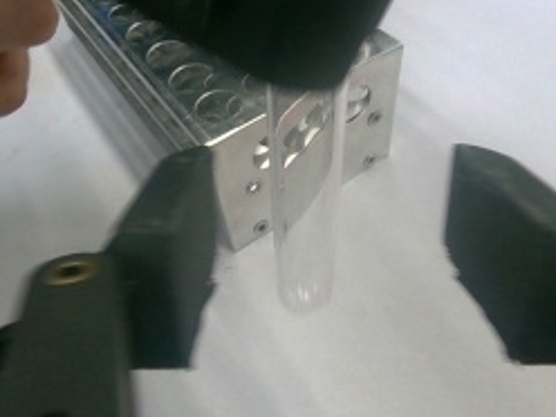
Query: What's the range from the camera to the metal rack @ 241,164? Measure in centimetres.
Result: 20.2 cm from the camera.
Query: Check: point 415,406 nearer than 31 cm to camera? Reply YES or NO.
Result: YES
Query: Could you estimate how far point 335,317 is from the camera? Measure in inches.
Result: Somewhere near 8.5 in.
